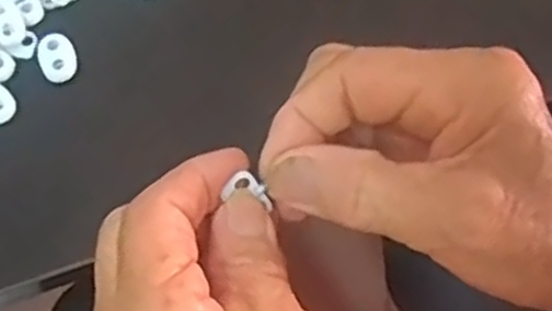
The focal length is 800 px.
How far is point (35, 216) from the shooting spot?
378 millimetres

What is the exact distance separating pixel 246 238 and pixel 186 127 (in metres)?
0.19

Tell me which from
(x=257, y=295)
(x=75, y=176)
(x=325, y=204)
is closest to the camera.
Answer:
(x=257, y=295)

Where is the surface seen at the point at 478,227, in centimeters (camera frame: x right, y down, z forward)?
(5.6, 2.0, 22.8)

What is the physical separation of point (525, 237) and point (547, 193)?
0.045ft

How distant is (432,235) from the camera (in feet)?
0.76

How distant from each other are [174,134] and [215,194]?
0.18m

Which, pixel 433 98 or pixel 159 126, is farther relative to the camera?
pixel 159 126

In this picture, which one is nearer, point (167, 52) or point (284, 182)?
point (284, 182)

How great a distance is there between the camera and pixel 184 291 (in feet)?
0.66

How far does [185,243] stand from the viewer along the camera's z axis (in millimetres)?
216

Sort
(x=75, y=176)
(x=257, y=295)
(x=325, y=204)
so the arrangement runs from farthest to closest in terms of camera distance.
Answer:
(x=75, y=176)
(x=325, y=204)
(x=257, y=295)

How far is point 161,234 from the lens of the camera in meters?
0.21

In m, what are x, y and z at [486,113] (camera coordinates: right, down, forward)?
(0.058, -0.012, 0.227)

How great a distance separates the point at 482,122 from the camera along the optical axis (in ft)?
0.75

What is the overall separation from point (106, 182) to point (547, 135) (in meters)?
0.23

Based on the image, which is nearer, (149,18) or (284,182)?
(284,182)

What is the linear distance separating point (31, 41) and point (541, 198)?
223 millimetres

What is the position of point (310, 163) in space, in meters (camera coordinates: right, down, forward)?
(0.010, 0.003, 0.243)

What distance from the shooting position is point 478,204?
0.746ft

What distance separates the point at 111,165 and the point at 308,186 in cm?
18.2

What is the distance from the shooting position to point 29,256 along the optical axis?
372mm

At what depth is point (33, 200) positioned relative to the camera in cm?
38.0
